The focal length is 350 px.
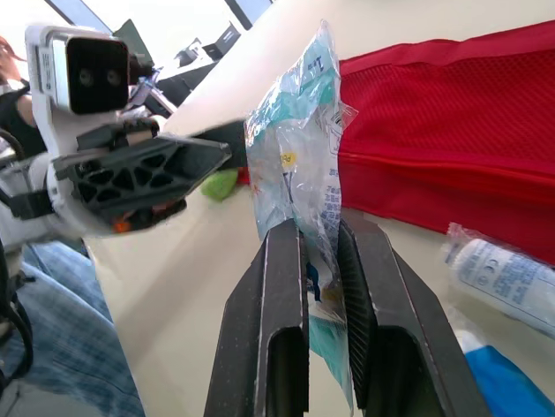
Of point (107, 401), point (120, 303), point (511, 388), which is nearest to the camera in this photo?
point (511, 388)

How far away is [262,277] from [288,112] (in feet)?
0.172

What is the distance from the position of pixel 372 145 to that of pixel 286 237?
8.73 inches

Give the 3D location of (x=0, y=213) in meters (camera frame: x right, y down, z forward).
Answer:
(-0.187, 0.003, 0.232)

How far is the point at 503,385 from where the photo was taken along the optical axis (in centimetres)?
14.3

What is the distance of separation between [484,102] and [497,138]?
42 mm

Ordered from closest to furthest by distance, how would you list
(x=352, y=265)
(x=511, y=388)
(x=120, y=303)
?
1. (x=352, y=265)
2. (x=511, y=388)
3. (x=120, y=303)

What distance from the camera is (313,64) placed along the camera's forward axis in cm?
9.4

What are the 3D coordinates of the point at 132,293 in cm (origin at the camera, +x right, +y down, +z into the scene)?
(-16.4, 9.6, 39.1)

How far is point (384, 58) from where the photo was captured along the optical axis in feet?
1.105

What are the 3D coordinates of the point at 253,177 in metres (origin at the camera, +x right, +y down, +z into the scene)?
(-0.009, -0.012, 0.128)

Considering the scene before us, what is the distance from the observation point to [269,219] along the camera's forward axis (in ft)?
0.378

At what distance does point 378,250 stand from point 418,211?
0.175 metres

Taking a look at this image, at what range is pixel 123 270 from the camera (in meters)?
0.433

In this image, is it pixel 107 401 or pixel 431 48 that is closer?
pixel 431 48

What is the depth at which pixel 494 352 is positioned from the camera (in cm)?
15.4

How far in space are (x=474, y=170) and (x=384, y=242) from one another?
16.6cm

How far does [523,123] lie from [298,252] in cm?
21.5

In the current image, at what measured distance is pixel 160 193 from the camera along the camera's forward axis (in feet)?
0.591

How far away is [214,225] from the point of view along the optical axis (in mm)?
378

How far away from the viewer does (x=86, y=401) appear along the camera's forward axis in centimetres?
77.5

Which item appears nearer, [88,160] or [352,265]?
[352,265]

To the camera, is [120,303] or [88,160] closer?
[88,160]
